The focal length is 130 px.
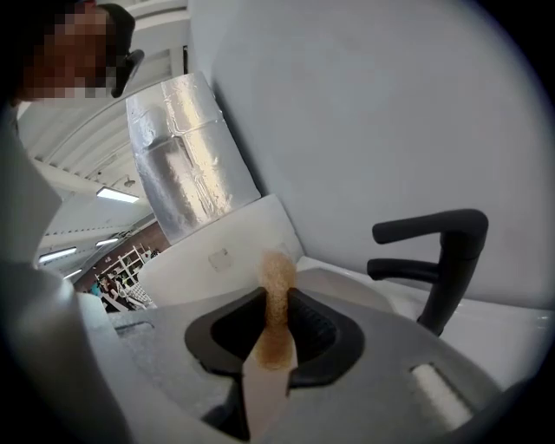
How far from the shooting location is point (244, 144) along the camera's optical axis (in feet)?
1.47

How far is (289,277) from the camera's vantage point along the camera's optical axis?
0.348 feet

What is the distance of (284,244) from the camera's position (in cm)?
43.8

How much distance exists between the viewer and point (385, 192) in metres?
0.17

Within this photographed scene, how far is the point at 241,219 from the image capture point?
380mm

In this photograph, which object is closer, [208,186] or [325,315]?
[325,315]

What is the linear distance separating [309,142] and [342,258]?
297 millimetres

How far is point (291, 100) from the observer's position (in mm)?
215

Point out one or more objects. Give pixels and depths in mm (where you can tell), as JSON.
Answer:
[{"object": "silver duct", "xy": [186, 148], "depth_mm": 363}, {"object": "sponge", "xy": [279, 278], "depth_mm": 104}, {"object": "faucet", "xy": [442, 261]}]

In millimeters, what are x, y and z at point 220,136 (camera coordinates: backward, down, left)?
(-410, -307, 210)

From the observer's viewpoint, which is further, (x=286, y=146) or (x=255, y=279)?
(x=255, y=279)

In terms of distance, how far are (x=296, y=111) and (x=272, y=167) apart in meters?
0.18

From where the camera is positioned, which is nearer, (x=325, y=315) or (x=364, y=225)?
(x=325, y=315)

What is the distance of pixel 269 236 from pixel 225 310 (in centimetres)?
35.0

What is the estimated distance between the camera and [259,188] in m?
0.51

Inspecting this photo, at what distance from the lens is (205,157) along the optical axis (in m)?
0.39

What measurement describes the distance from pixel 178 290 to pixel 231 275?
6.44 inches

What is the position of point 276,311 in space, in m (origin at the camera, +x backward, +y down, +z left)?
(-0.096, 0.076, 0.002)
